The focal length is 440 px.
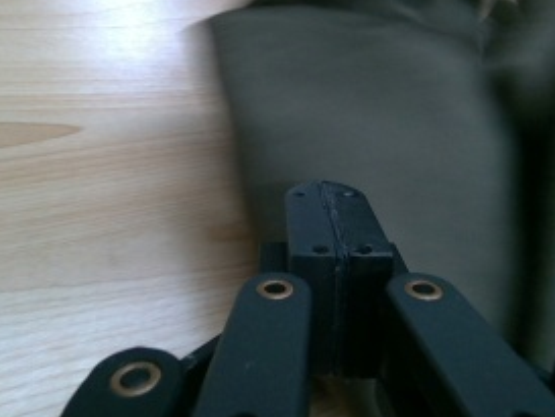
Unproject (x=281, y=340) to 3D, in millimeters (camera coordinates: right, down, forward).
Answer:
(1, 19, 63)

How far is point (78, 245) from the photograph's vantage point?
0.486ft

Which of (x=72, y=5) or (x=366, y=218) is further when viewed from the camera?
(x=72, y=5)

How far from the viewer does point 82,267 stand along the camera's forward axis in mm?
145

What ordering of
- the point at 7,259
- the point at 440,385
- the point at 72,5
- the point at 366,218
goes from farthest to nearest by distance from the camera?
1. the point at 72,5
2. the point at 7,259
3. the point at 366,218
4. the point at 440,385

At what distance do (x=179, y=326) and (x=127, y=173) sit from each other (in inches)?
2.41

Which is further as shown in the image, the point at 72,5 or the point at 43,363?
the point at 72,5

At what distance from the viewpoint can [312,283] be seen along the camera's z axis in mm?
83

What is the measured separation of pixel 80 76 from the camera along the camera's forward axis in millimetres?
183

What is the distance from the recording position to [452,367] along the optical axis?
57 mm

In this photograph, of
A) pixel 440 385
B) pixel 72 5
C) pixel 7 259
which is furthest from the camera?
pixel 72 5

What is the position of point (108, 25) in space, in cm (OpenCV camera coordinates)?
(-7.8, -8.5, 20.2)

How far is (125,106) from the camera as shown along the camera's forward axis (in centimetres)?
18.2

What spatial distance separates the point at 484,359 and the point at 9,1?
0.225 metres

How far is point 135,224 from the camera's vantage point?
6.23 inches

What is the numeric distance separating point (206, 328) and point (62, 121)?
0.097 metres

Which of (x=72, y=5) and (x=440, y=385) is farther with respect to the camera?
(x=72, y=5)

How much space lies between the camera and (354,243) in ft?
0.284

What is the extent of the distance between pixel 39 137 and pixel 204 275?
0.262 ft

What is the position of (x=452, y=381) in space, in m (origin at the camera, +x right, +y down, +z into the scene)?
(0.022, 0.021, 0.055)

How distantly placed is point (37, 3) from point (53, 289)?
13.6 cm

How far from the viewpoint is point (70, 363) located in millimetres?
130

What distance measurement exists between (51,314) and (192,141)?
0.085 m
